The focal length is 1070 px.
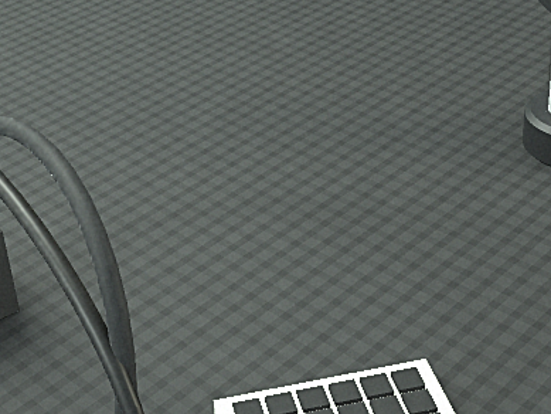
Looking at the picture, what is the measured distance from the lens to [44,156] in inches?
19.54

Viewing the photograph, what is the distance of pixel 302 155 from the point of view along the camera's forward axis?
2.872ft

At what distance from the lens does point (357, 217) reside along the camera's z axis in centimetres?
79.9

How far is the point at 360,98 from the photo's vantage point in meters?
0.950

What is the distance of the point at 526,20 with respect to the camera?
3.496 feet
